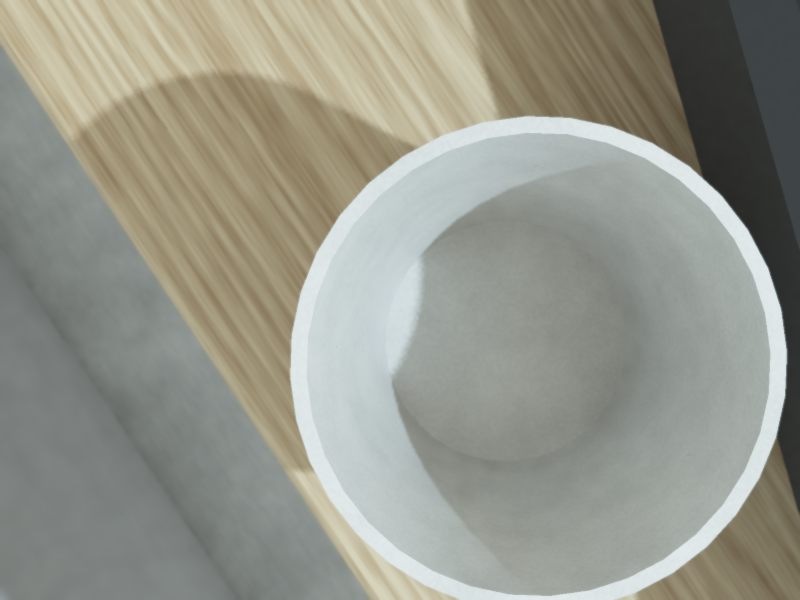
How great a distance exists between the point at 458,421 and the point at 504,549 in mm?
70

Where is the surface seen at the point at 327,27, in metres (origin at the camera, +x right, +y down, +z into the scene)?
(-0.018, -0.066, 0.397)

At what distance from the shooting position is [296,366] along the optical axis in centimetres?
30.1

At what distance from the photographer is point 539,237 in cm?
39.4

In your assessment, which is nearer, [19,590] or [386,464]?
[386,464]

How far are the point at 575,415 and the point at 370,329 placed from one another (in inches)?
2.31

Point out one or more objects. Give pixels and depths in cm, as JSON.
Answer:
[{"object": "cup", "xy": [538, 362], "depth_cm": 39.4}]

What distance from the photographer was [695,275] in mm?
332

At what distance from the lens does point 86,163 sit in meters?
0.398

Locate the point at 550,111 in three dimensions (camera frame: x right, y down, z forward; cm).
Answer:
(3.7, -4.6, 39.7)

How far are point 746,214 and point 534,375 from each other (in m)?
0.067

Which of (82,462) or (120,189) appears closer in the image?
(120,189)

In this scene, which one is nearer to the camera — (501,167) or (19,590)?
(501,167)

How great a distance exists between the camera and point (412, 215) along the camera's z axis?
0.340m

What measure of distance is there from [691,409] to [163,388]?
3.195 ft

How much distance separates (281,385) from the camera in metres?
0.399

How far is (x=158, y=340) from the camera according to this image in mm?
1280

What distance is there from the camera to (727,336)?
1.059ft
